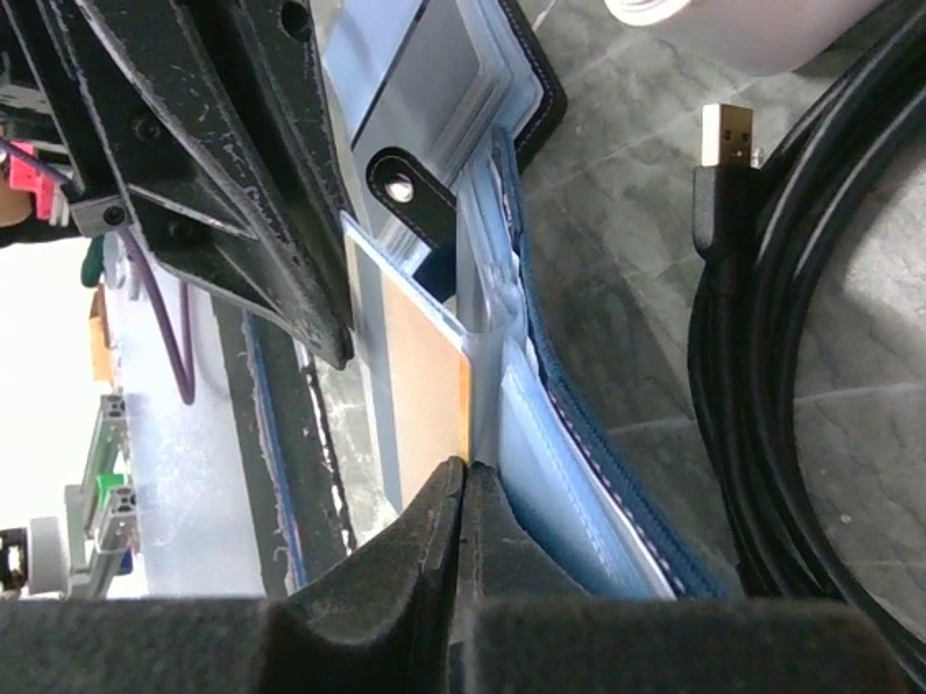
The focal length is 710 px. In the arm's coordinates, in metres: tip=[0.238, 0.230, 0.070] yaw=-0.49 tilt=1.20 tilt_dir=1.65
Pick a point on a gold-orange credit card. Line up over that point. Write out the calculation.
Gold-orange credit card: at (416, 386)
Spot straight below the gripper: (662, 467)
Error right in the picture ≈ -0.012 m
Error up in the picture ≈ 0.020 m
Picture right, in the arm's axes = (cos(yaw), sin(yaw)) = (cos(-0.49), sin(-0.49)) = (0.882, -0.471)
Picture up, in the arm's axes = (-sin(yaw), cos(yaw)) = (0.471, 0.882)
Move = error right × picture right + error up × picture up = -0.012 × (0.882, -0.471) + 0.020 × (0.471, 0.882) = (-0.001, 0.023) m
Target = tip + move = (0.238, 0.230) + (-0.001, 0.023) = (0.237, 0.253) m
Length of the move = √((-0.001)² + 0.023²) = 0.023 m
Lined up before moving (within 0.02 m)? 0.023 ≥ 0.02, so no
